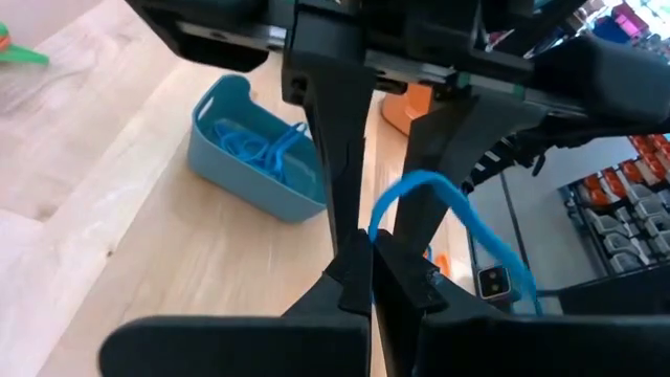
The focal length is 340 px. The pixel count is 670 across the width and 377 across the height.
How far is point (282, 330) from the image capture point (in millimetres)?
35

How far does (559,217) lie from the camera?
3199 mm

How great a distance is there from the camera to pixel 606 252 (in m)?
3.00

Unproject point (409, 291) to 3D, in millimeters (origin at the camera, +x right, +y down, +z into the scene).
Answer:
(14, 20, 66)

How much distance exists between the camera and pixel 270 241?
0.33m

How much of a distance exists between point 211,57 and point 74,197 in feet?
0.64

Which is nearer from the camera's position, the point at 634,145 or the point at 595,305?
the point at 595,305

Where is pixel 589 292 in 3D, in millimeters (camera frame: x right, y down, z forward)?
(1588, 635, 2113)

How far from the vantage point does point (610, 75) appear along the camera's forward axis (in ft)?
0.37

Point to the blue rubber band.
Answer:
[450,204]

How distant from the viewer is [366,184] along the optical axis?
458 mm

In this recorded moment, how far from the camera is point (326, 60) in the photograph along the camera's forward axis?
106 mm

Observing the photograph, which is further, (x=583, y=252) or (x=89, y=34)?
(x=583, y=252)

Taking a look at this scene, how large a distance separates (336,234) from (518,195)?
322.0 cm

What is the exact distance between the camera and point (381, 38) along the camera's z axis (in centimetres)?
11.4

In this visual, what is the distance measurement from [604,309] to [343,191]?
100.72 inches

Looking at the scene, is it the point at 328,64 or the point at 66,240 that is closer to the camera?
the point at 328,64

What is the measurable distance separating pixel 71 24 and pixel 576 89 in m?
0.42
